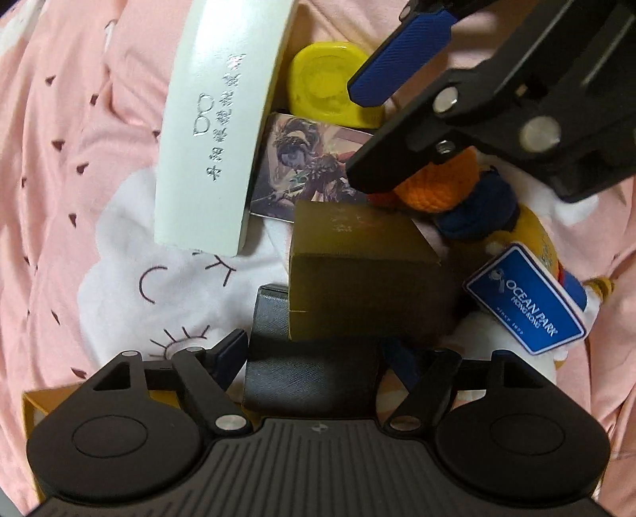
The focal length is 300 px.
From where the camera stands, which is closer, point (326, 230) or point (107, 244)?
point (326, 230)

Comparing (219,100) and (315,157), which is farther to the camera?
(315,157)

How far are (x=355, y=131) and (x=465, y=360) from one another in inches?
4.51

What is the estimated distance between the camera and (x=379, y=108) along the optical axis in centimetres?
13.8

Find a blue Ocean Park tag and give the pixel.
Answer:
[524, 298]

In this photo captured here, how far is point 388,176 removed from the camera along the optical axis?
0.09 m

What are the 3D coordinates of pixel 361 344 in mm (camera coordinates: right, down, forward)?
(20, 38, 140)

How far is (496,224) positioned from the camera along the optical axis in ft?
0.38

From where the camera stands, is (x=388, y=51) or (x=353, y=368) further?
(x=353, y=368)

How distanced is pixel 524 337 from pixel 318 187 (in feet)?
0.40

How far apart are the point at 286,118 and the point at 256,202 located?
45 millimetres

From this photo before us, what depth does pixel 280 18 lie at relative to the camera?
0.10m

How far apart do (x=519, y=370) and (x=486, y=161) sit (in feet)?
0.33

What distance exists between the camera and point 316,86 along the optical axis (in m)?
0.13

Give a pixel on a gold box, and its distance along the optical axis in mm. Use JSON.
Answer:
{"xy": [366, 274], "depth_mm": 95}

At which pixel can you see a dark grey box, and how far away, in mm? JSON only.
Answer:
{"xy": [310, 370], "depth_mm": 137}

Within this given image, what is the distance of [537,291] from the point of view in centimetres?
10.2

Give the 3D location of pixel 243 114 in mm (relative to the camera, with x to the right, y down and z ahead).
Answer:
(-34, -69, 119)

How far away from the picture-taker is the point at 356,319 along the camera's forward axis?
0.10 m

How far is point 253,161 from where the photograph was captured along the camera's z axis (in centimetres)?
13.1
